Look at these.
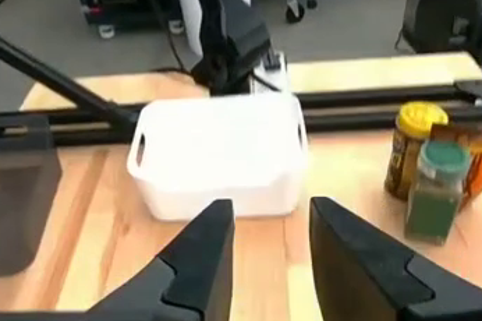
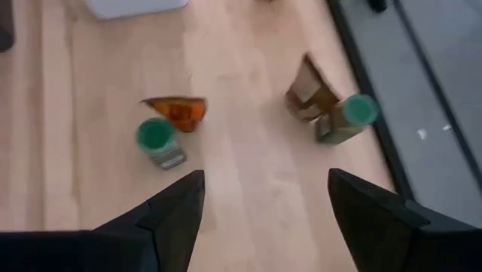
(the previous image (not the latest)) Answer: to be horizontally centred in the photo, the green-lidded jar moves left.
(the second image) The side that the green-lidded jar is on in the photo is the right.
